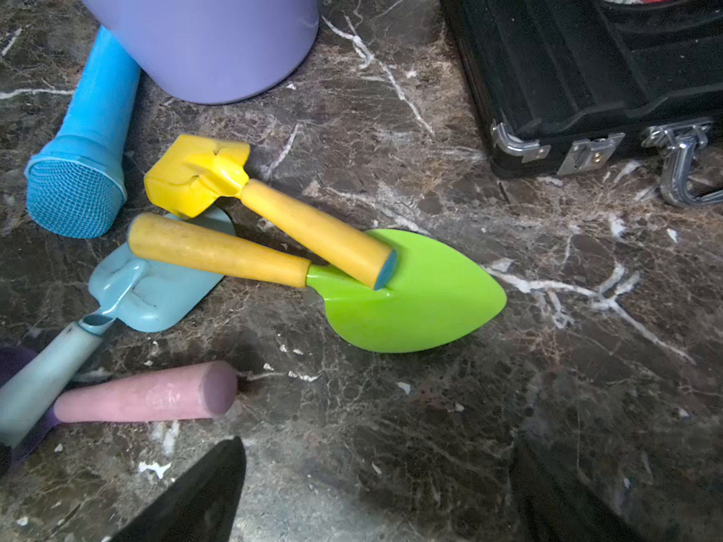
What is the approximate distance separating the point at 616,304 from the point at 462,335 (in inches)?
3.70

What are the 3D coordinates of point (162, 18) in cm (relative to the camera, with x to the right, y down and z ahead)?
(-12.6, -15.0, 20.2)

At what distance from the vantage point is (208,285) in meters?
0.198

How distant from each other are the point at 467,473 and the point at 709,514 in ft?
0.355

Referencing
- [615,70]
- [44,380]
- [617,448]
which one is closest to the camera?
[617,448]

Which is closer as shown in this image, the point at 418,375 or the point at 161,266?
the point at 418,375

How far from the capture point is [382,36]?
273 mm

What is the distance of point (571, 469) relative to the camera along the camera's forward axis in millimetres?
143

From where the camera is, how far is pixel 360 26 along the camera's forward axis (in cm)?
28.2

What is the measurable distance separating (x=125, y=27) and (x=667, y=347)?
15.07 inches

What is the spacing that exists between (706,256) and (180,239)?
307 millimetres

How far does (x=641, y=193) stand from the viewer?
19.0 cm

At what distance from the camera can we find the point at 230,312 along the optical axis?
0.198 meters

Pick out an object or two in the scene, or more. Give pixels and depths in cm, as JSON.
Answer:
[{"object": "yellow spade", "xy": [196, 175], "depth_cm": 20.2}, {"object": "green trowel", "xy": [413, 300], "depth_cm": 17.6}]

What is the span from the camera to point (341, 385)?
0.565 feet

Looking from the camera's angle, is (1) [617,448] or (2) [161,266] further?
(2) [161,266]

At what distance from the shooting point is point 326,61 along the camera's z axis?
27.1 cm

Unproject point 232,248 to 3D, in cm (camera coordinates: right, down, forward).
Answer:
(-7.6, -1.2, 18.2)
